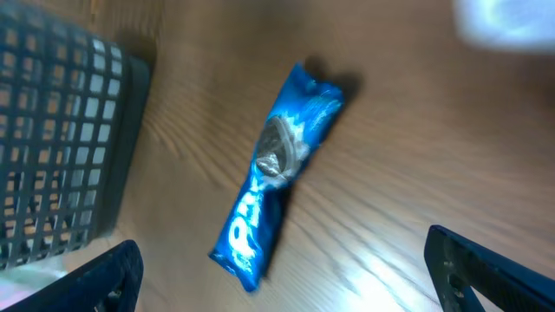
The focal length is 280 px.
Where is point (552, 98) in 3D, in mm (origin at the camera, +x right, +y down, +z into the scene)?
(138, -28, 139)

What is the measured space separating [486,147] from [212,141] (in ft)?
0.832

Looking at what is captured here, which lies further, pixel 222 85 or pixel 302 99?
pixel 222 85

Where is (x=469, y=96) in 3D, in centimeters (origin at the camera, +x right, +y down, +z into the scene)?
(11.3, -3.4, 16.2)

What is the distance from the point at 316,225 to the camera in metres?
0.225

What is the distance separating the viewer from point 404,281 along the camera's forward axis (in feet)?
0.587

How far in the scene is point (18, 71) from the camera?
1.035 ft

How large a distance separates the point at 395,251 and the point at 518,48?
135 mm

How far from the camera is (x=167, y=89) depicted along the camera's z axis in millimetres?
399

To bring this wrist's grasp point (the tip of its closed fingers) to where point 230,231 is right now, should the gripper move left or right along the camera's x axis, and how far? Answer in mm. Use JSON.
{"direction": "left", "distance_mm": 40}

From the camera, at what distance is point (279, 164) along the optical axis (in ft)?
0.706

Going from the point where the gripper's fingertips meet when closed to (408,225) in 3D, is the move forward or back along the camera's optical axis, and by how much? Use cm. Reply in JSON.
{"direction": "forward", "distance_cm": 8.5}

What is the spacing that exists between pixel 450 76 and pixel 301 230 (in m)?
0.154

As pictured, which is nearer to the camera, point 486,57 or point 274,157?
point 486,57

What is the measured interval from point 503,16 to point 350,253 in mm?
172

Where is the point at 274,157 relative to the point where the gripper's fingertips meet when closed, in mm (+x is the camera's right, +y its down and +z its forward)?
(0, -33, 121)

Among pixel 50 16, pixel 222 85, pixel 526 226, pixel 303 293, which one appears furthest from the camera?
pixel 50 16

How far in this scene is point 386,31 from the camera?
19.7 cm

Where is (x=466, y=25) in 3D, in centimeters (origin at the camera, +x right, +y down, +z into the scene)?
(11.4, -7.7, 16.5)

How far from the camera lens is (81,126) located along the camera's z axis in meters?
0.382

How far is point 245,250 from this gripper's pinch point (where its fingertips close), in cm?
15.3

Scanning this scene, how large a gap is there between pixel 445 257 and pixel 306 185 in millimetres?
153

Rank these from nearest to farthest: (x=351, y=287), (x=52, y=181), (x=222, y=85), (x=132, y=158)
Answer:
(x=351, y=287), (x=222, y=85), (x=52, y=181), (x=132, y=158)

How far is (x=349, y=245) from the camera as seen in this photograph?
0.206 m

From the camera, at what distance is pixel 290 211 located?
0.243m

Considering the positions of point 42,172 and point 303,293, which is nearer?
point 303,293

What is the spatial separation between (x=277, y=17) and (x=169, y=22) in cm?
22.2
